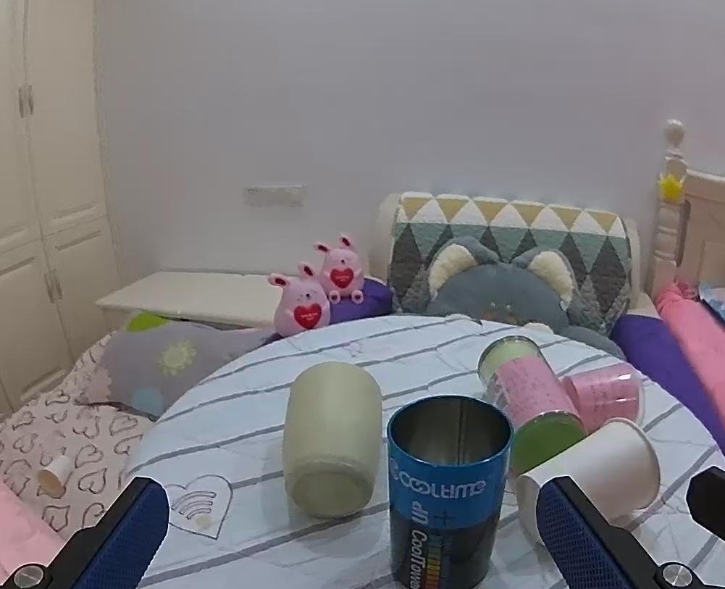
How far away from the viewer does the spot at pixel [626, 35] sit?
Answer:
95.3 centimeters
How far does the camera sit from the spot at pixel [311, 169]?
Answer:
146.1 centimeters
How far into the scene is the spot at pixel [352, 580], counting from the camera?
Answer:
23.1 centimeters
Give me the depth of the spot at pixel [174, 587].
Answer:
21.7 centimeters
Which sits closer to the camera, the spot at pixel [609, 372] or the spot at pixel [167, 123], in this frame?
Answer:
the spot at pixel [609, 372]
Estimate how far the spot at pixel [352, 580] lies from the spot at pixel [311, 169] in the physical scene.
Answer:
137.7 centimeters
Guess how far the spot at pixel [392, 456] is from the lens.
Answer:
20.5 centimeters
